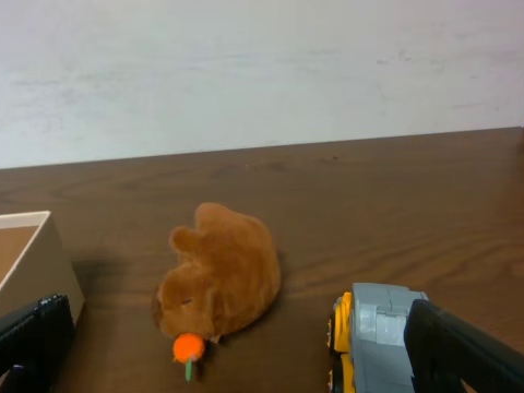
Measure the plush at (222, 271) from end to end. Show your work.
Real size ≈ 10.2 cm
Edge pixels: (205, 340), (237, 212)
Apparent size = √((237 − 205)² + (340 − 212)²) = 132 px
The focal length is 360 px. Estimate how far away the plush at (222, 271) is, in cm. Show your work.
Depth = focal length × real size ÷ apparent size = 360 × 10.2 ÷ 132 = 27.8 cm
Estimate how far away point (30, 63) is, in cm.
53.1
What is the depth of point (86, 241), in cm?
42.0
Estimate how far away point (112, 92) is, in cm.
55.9
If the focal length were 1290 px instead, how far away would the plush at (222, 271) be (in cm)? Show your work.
Depth = focal length × real size ÷ apparent size = 1290 × 10.2 ÷ 132 = 99.7 cm
